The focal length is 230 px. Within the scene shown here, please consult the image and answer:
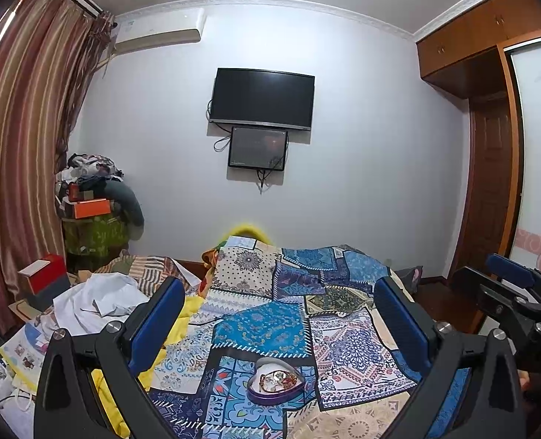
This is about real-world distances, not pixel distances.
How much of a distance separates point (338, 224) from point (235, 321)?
1.418 metres

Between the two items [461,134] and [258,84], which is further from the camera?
[461,134]

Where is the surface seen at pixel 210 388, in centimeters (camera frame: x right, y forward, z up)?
(-11.2, 31.7, -30.6)

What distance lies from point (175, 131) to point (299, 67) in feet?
3.565

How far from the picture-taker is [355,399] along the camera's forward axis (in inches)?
10.04

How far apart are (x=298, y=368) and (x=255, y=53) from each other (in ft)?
6.333

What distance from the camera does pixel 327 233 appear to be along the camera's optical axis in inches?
69.79

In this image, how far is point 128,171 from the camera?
62.41 inches

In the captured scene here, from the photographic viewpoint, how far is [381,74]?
1.498 metres

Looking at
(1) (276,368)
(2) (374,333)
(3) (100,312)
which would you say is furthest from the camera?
(3) (100,312)

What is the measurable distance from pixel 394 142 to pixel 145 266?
1998mm

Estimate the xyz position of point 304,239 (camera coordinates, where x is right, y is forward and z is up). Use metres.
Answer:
(0.269, 1.777, -0.159)

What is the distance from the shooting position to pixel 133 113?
4.893 feet

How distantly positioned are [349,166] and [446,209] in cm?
118.2

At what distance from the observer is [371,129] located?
1.601 meters

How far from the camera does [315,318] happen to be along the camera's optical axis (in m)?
0.551

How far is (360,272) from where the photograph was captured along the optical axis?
93.1cm

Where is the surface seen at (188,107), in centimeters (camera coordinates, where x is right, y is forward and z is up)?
(-64.1, 151.6, 85.6)

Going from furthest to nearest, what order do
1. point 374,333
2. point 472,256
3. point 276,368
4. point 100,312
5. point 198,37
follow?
point 472,256
point 198,37
point 100,312
point 374,333
point 276,368

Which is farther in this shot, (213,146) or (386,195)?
(386,195)

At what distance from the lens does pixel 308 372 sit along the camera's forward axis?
0.378 m

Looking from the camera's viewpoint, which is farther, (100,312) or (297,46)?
(297,46)

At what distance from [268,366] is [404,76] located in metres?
2.287
